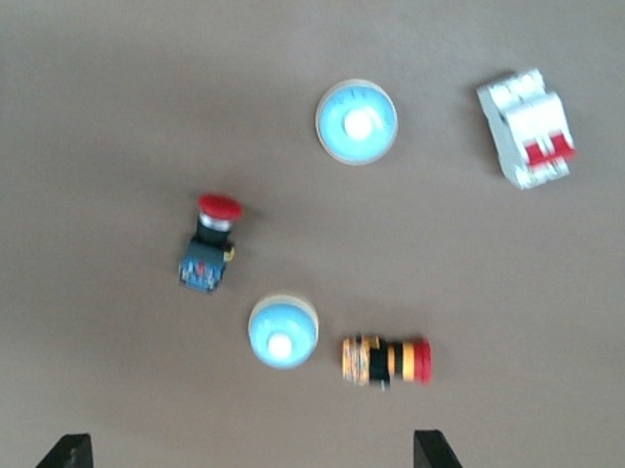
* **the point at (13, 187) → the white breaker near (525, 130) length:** 16.7 inches
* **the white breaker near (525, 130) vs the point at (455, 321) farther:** The point at (455, 321)
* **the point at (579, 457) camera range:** 20.6 inches
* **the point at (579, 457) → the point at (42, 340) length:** 20.8 inches
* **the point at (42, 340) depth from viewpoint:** 20.3 inches
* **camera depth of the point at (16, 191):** 18.7 inches
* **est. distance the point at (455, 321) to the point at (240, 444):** 9.6 inches
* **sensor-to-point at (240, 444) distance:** 21.1 inches
